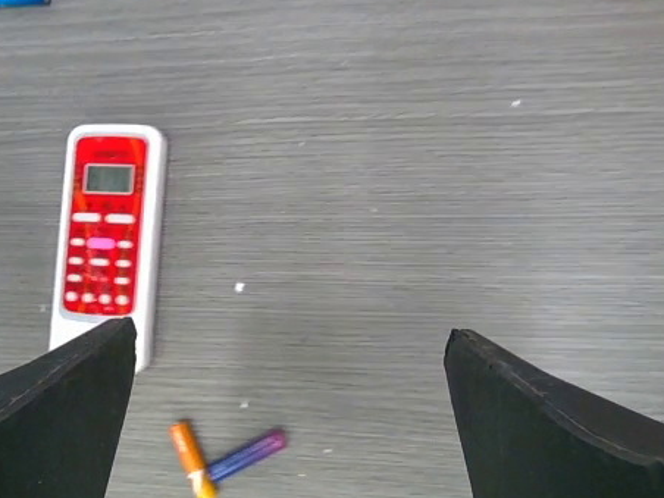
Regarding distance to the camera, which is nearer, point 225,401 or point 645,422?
point 645,422

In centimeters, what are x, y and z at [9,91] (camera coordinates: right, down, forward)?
(-18.9, -9.2, 32.8)

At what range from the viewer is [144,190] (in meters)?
0.299

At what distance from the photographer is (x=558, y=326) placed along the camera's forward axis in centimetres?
29.0

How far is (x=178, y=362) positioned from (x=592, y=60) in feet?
0.872

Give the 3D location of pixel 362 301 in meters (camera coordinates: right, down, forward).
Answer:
(0.015, 0.028, 0.299)

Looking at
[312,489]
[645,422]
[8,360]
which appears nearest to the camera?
[645,422]

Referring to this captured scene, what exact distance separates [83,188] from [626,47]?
29.1cm

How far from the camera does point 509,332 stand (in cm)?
29.1

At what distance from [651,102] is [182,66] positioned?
0.807ft

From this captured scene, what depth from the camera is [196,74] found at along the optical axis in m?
0.320

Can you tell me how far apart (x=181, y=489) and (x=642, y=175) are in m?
0.286

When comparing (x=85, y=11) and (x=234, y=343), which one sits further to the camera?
(x=85, y=11)

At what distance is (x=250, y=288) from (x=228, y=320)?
2.1 cm

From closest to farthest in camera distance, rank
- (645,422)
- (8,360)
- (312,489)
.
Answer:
(645,422), (312,489), (8,360)

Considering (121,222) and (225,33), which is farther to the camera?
(225,33)

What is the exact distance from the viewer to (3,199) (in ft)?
1.053

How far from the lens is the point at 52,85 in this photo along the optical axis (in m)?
0.326

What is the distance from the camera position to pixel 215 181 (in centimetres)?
31.2

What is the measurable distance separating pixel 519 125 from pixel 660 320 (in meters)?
0.118

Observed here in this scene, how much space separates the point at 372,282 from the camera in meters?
0.300

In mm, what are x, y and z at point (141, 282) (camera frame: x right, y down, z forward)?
(-99, 18, 294)

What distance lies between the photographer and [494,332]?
0.292m
